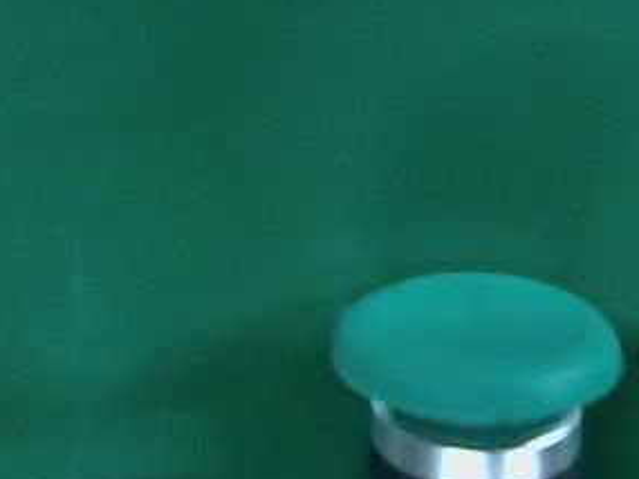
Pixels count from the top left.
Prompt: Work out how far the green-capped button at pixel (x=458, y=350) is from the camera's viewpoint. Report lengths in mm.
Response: 133

